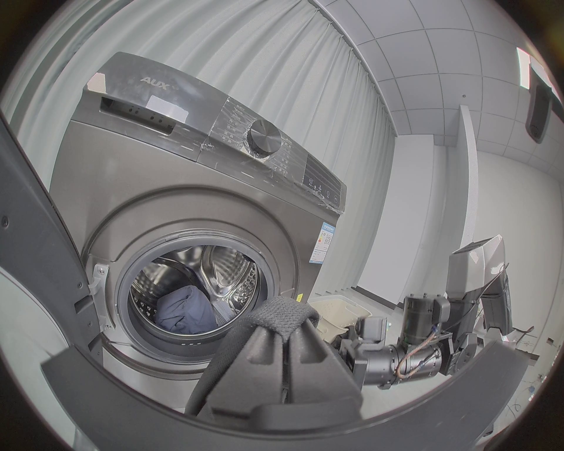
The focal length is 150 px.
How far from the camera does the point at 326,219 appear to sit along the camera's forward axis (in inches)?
15.03

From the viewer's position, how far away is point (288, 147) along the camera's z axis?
0.269 metres

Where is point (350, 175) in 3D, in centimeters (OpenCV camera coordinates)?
(67.7, -49.1, 138.8)

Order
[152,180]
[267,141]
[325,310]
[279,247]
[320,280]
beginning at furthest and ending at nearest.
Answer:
[320,280] → [325,310] → [279,247] → [267,141] → [152,180]

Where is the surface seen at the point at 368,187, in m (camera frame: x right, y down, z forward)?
(1.088, -0.466, 1.712)

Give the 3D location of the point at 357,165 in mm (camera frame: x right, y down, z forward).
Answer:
(803, -630, 1443)

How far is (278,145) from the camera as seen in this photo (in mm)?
235

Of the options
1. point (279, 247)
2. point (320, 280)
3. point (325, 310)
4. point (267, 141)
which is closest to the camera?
point (267, 141)

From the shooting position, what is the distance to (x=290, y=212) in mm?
303

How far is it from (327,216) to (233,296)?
0.498 meters

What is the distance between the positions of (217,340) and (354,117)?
193.1cm

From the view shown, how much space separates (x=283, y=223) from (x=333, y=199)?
6.19 inches

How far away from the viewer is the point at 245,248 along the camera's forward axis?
26.6 cm

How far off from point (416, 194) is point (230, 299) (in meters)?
2.721

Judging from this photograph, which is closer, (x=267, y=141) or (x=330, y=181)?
(x=267, y=141)

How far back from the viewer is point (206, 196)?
0.215m

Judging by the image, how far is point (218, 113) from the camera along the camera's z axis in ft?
0.591

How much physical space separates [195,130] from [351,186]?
1547mm

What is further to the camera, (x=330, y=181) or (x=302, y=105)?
(x=302, y=105)

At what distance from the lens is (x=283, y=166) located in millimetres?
262

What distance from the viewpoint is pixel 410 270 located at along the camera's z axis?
1.718 meters

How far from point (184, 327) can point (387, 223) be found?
263.3cm

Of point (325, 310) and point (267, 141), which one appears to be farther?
point (325, 310)
